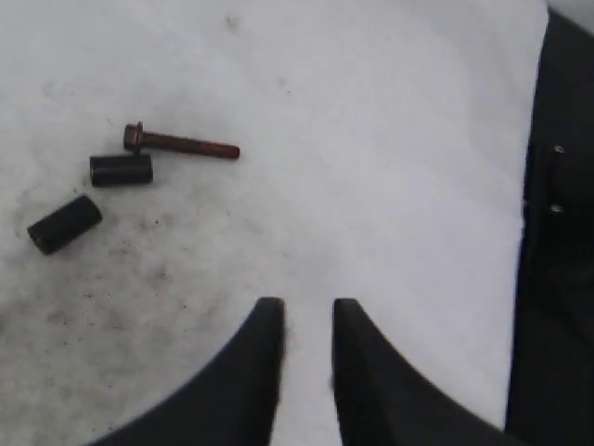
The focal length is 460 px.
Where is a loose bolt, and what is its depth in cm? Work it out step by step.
Position in the image: (181, 145)
Edge pixels: (123, 137), (225, 143)
Apparent span = sqrt((225 - 123)**2 + (143 - 137)**2) = 102 px
Physical span ~ 6.2 cm
Distance = focal length * physical span / apparent span = 460 * 6.2 / 102 = 28.0 cm
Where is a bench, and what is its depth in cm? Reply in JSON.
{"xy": [371, 111], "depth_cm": 37.3}
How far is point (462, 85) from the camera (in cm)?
42.8
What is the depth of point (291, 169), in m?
0.322
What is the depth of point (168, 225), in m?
0.275
